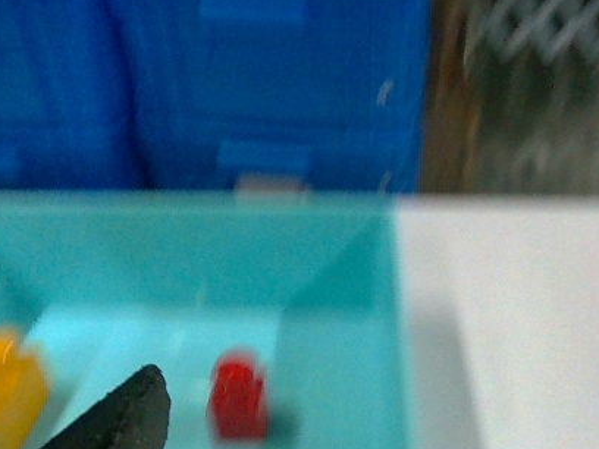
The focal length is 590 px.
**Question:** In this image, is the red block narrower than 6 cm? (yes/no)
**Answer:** Yes

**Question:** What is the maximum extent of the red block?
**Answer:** 5.4 cm

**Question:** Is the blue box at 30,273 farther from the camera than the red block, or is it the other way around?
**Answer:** The blue box

